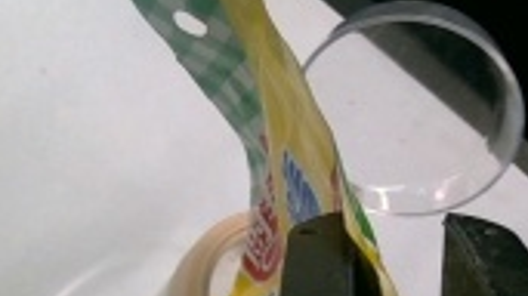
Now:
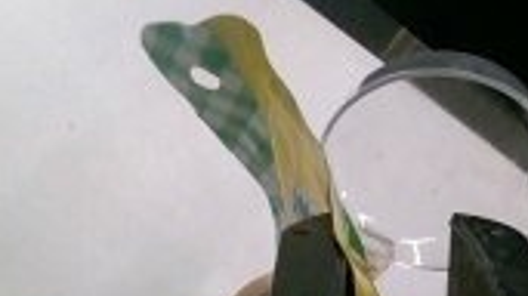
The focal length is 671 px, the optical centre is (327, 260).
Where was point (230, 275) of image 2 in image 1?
[198, 225]
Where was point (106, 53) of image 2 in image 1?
[79, 0]
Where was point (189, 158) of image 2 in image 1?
[161, 109]
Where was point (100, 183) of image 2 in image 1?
[70, 128]
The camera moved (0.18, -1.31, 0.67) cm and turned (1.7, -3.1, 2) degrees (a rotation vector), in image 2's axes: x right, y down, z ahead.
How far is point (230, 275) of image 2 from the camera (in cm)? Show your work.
In image 1: (198, 225)
Lens distortion: small
Corrected for the turn = (198, 225) rotated by (-1.7, 3.1, -2) degrees = (235, 249)
Disparity in y = 249 − 275 = -26 px
Pixels from centre = 249 − 260 = -11 px
Depth = (focal length × move down − pixels from centre × move ahead) ÷ disparity = (671 × (-1.31) − (-11) × 0.67) ÷ (-26) = (-879.01 − (-7.37)) ÷ (-26) = -871.64 ÷ (-26) = 33.5 cm
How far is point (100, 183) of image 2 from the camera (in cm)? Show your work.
In image 1: (70, 128)
Lens distortion: small
Corrected for the turn = (70, 128) rotated by (-1.7, 3.1, -2) degrees = (108, 159)
Disparity in y = 159 − 183 = -24 px
Pixels from centre = 159 − 260 = -101 px
Depth = (focal length × move down − pixels from centre × move ahead) ÷ disparity = (671 × (-1.31) − (-101) × 0.67) ÷ (-24) = (-879.01 − (-67.67)) ÷ (-24) = -811.34 ÷ (-24) = 33.8 cm
